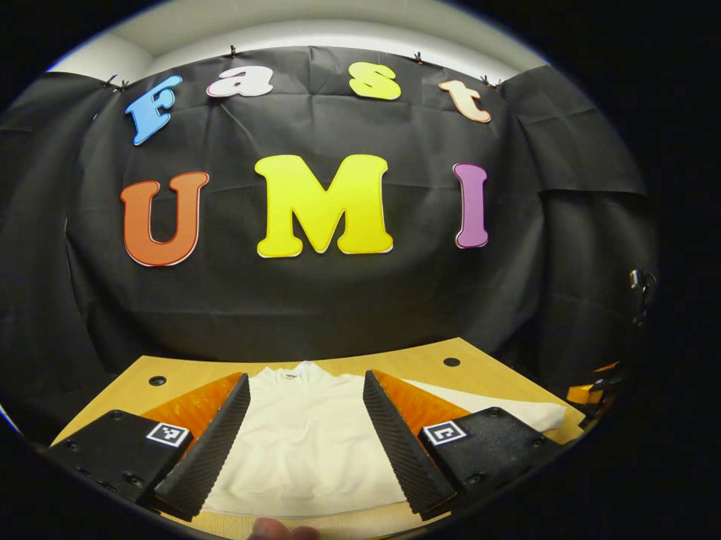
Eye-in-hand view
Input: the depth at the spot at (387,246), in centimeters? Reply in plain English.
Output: The range from the camera to the spot at (387,246) is 60 cm.
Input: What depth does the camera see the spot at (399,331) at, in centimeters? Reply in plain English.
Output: The camera is separated from the spot at (399,331) by 68 cm.
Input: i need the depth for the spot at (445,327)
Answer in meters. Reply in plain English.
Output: The spot at (445,327) lies at roughly 0.72 m from the camera.
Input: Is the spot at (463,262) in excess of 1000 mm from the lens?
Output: no
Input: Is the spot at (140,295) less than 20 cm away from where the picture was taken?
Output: no
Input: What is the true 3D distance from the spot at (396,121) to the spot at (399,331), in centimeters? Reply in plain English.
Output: Straight-line distance, the spot at (396,121) to the spot at (399,331): 69 cm.
